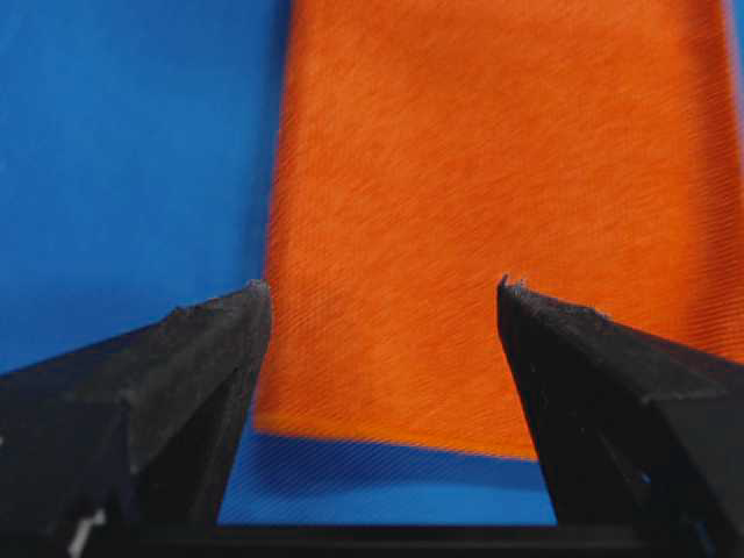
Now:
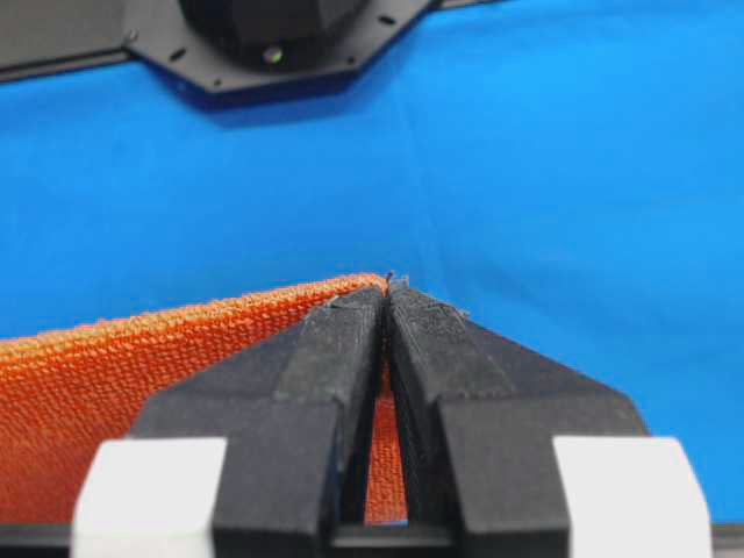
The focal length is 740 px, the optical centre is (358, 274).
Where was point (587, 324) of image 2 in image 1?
out of view
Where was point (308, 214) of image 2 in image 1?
out of view
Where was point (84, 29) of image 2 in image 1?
out of view
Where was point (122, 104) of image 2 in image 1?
out of view
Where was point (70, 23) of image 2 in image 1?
out of view
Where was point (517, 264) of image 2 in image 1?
out of view
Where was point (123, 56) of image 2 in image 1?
out of view
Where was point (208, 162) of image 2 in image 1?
out of view
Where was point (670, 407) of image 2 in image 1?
out of view
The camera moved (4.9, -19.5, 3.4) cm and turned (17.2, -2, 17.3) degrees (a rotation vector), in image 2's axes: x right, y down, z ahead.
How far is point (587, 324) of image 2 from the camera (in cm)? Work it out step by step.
Match in image 1: out of view, so can't triangulate
Estimated depth ~ 32.7 cm
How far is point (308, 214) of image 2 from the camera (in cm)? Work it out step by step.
Match in image 1: out of view, so can't triangulate
Estimated depth ~ 37.9 cm
